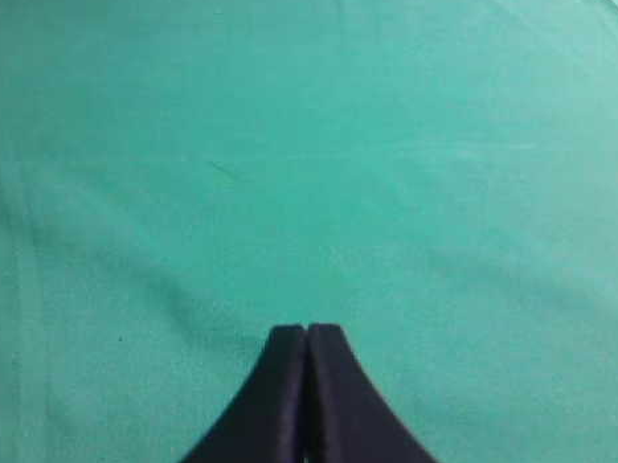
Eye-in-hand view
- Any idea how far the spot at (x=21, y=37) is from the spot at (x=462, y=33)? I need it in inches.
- Roughly 13 inches in a straight line.
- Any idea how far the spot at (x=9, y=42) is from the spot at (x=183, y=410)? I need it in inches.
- Roughly 14 inches in a straight line.
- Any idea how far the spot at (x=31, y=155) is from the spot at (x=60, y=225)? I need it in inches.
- Roughly 3 inches in a straight line.
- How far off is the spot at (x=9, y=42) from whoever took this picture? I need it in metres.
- It's 0.50 metres away.
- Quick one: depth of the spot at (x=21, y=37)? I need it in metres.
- Its depth is about 0.50 metres.
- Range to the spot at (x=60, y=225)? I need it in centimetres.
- Depth: 35 centimetres.
